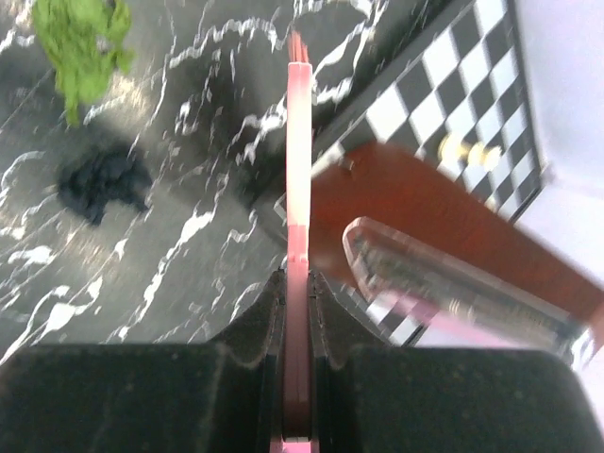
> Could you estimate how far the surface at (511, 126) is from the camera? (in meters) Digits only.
0.419
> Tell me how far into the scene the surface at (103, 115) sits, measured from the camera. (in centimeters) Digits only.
22.3
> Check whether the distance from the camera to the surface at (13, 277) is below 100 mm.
No.
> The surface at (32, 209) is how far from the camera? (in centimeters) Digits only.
22.1
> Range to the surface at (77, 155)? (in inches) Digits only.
8.8
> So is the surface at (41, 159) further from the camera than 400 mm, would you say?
No.
